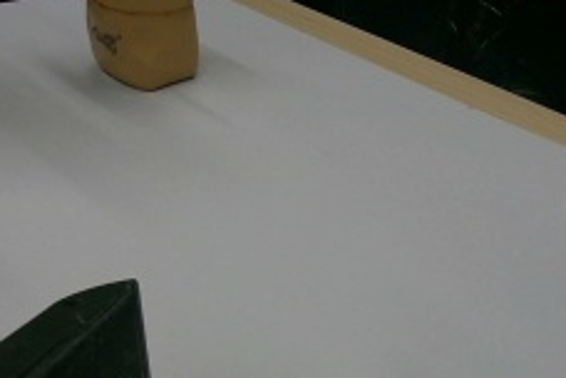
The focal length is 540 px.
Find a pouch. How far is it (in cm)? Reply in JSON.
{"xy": [140, 31], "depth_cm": 37.7}
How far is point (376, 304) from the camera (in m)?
0.267
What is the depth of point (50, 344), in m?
0.067
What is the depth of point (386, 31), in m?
1.661
